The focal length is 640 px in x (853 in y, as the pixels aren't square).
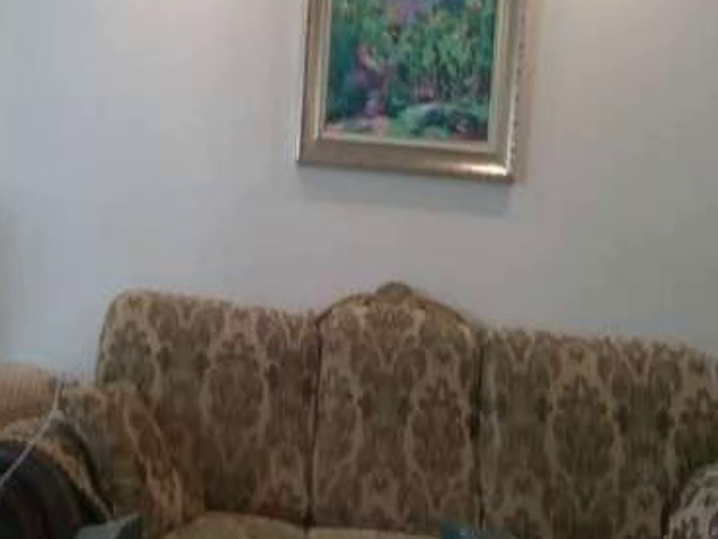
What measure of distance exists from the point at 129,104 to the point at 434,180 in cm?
114.6

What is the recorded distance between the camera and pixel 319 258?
233.5 cm

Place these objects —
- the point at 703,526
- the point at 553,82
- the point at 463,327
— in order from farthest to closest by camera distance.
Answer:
the point at 553,82 > the point at 463,327 > the point at 703,526

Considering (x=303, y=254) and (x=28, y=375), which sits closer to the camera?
(x=28, y=375)

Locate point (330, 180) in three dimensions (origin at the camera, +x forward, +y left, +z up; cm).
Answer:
(235.5, 11.1, 24.4)

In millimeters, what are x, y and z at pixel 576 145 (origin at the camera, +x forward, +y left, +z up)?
(2423, -760, 327)

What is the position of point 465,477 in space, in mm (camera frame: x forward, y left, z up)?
(1994, -320, -479)

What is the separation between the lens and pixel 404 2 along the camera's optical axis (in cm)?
238.4

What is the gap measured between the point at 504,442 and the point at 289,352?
27.32 inches

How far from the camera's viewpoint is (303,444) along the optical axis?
1.97m

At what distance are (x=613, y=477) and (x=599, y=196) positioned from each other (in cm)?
78.6

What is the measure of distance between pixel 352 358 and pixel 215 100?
897mm

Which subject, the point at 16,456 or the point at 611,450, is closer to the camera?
the point at 16,456

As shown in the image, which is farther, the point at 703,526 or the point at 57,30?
the point at 57,30

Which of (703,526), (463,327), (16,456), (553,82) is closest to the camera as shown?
(16,456)

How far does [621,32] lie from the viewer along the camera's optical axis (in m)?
2.45

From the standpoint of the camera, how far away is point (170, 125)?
7.598 ft

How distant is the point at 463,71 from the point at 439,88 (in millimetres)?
94

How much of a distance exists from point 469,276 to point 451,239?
118 millimetres

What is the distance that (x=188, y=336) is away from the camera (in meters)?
2.00

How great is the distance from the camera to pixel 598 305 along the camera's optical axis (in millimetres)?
2402

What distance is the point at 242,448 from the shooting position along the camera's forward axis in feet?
6.33

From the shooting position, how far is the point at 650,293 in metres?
2.42
